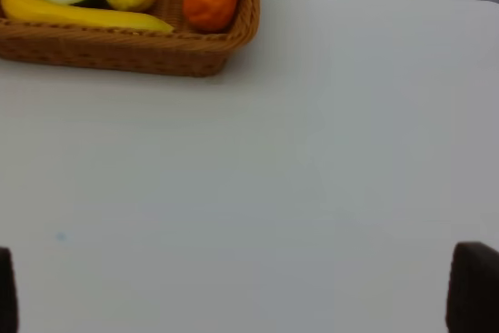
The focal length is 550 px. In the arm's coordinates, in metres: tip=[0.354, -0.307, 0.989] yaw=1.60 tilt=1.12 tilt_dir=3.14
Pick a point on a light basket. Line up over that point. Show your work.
Light basket: at (101, 54)
Where the gripper would land: below the picture
Error right in the picture: about -0.100 m
Error up in the picture: about 0.350 m
Picture right, in the arm's axes = (cos(yaw), sin(yaw)) = (cos(1.60), sin(1.60)) = (-0.029, 1.000)
Picture up, in the arm's axes = (-sin(yaw), cos(yaw)) = (-1.000, -0.029)
Move = error right * picture right + error up * picture up = -0.100 * (-0.029, 1.000) + 0.350 * (-1.000, -0.029) = (-0.347, -0.110) m
Target = tip + move = (0.354, -0.307) + (-0.347, -0.110) = (0.007, -0.417) m
Length of the move = sqrt((-0.347)^2 + (-0.110)^2) = 0.364 m
Lined up before moving (within 0.02 m)? 0.364 >= 0.02, so no
